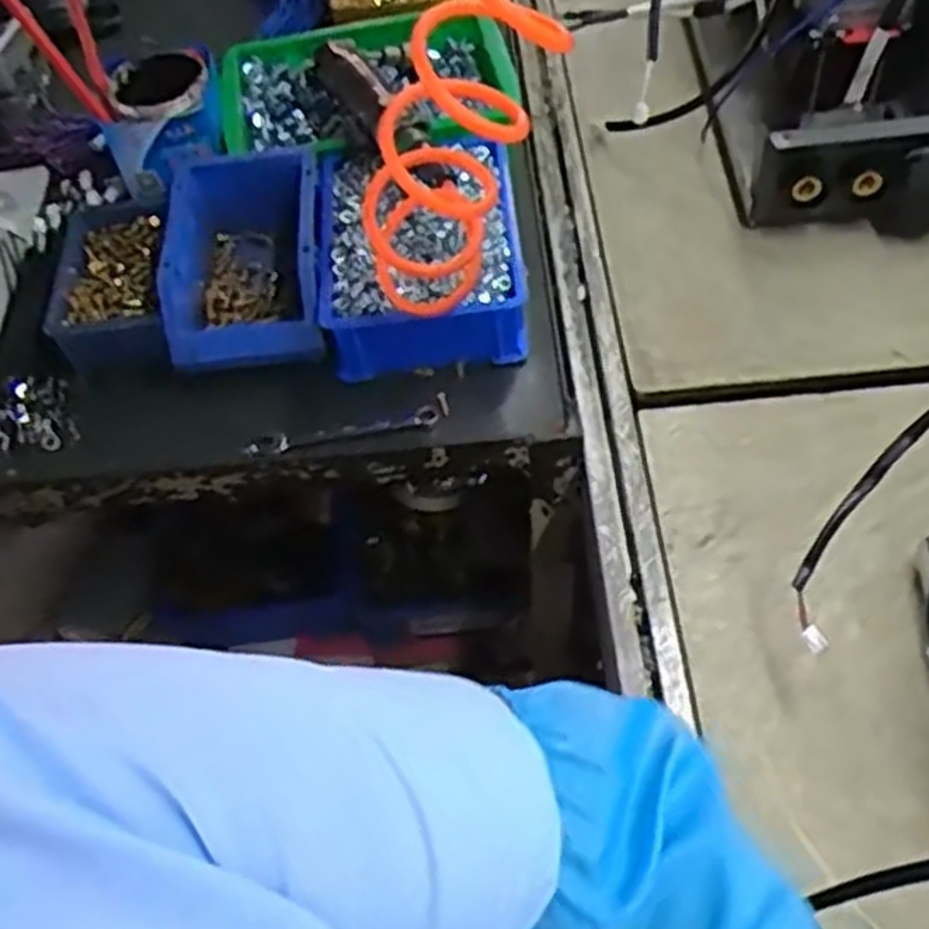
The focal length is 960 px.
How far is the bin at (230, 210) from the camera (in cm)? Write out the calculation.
Opposite edges: (240, 156), (240, 367)
Real size ≈ 16.7 cm
Size in pixels = 367 - 156 = 211 px
Depth = focal length · real size / size in pixels = 960 · 16.7 / 211 = 76.0 cm
